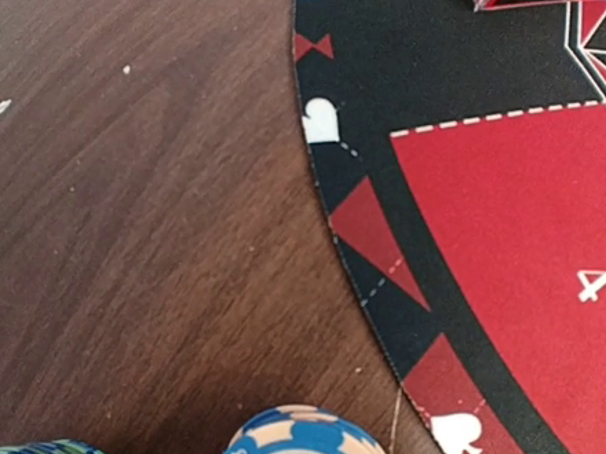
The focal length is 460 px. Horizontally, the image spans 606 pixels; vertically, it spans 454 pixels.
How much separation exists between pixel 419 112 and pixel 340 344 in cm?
7.1

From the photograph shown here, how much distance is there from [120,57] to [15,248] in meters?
0.075

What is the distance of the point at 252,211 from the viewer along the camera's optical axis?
13.0 cm

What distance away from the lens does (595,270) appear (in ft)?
0.379

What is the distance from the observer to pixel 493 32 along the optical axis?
14.0 centimetres

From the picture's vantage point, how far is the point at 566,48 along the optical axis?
0.137 metres

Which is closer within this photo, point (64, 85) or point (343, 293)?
point (343, 293)

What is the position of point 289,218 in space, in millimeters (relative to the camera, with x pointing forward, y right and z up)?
(129, -4, 2)

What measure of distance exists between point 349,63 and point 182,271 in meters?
0.080

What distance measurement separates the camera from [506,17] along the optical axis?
142 millimetres

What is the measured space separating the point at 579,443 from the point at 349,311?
7.6 centimetres

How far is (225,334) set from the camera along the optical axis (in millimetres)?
121

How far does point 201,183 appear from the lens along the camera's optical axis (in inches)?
5.27

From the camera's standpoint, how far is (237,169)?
0.440 ft

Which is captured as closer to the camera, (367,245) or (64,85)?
(367,245)

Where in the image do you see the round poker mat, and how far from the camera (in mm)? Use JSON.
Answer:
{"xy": [528, 238], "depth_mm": 120}

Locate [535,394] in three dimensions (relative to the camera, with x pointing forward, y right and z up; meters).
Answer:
(0.108, 0.062, -0.044)
